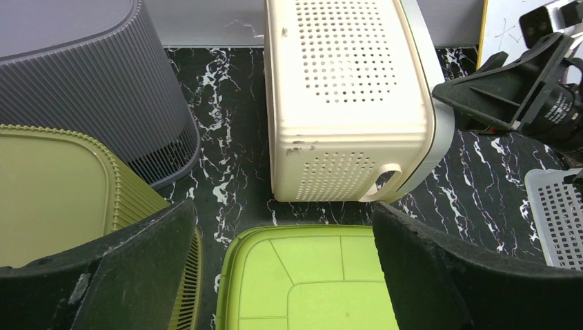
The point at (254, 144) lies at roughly 58.1 centimeters from the camera.
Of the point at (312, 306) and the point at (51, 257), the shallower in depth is the point at (51, 257).
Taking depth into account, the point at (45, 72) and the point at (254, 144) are 35.2 centimeters apart.
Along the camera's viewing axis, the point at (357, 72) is 34.8 centimeters out.
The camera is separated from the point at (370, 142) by 33.1 centimeters.
